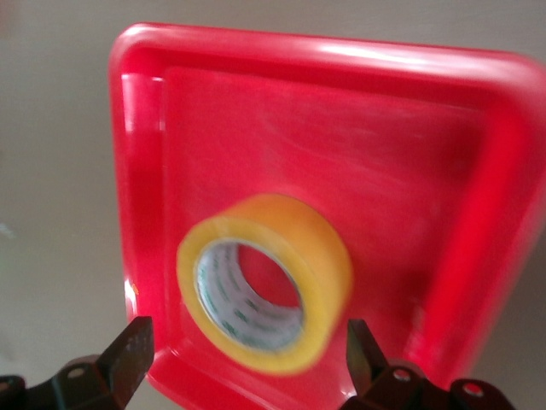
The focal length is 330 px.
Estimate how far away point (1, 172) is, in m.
0.406
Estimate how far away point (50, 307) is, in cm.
45.7
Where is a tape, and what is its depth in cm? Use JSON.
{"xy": [266, 284], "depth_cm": 26.4}
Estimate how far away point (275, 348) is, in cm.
21.6
